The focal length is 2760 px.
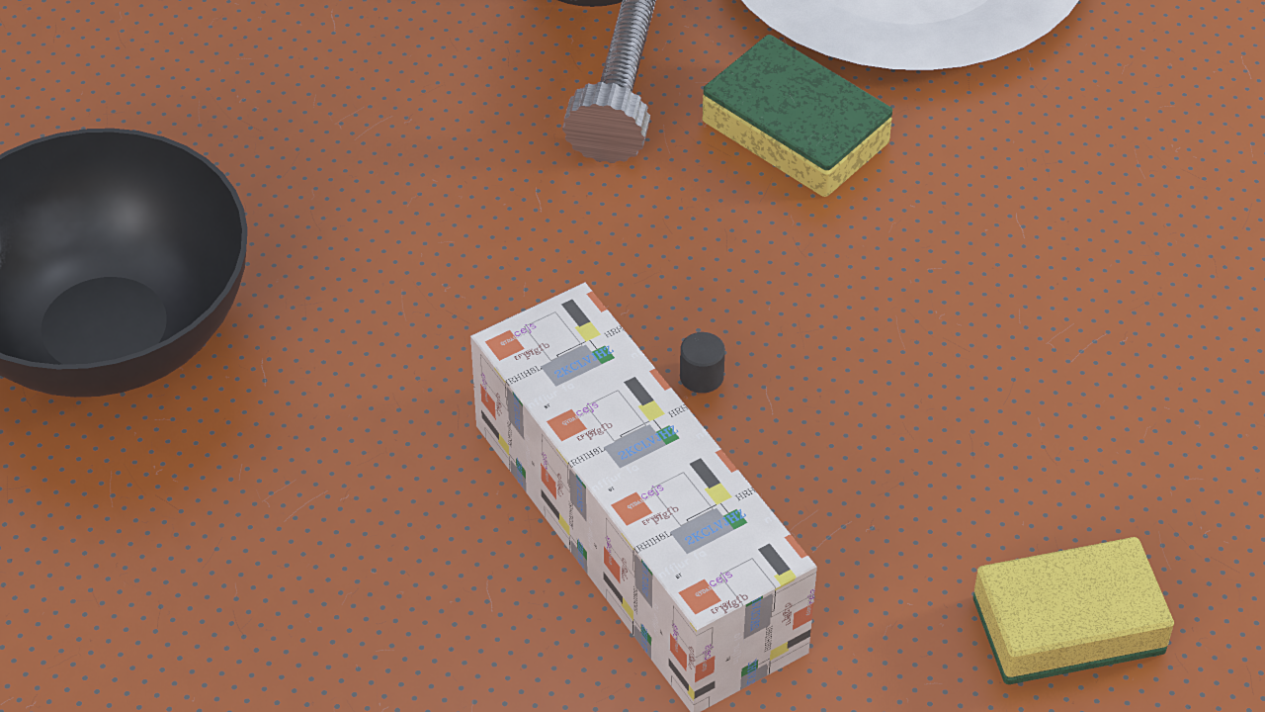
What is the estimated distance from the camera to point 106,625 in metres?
1.394

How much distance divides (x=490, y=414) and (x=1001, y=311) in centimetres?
29.7

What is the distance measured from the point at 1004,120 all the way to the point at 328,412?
0.441 meters

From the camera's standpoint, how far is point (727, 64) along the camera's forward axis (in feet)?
5.415

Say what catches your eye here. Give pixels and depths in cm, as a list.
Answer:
- bowl [112, 259]: 154.1 cm
- cylinder [702, 362]: 147.2 cm

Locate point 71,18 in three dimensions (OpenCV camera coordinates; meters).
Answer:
(-0.340, -0.205, 1.674)

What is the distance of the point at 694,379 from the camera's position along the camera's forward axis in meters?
1.482

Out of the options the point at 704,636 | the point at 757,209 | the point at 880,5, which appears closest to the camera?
the point at 704,636

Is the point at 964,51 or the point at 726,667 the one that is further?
the point at 964,51

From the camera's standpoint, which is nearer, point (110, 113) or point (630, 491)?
point (630, 491)

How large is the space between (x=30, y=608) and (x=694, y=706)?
34.2 centimetres

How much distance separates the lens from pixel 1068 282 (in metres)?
1.542

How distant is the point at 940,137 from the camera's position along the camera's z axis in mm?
1613

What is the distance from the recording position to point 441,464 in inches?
57.48

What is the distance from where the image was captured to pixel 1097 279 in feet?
5.065

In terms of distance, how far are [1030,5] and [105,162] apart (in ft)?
1.837

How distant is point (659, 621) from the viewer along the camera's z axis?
134.5 cm

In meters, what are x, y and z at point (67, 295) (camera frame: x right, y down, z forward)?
(-0.313, -0.034, 1.528)
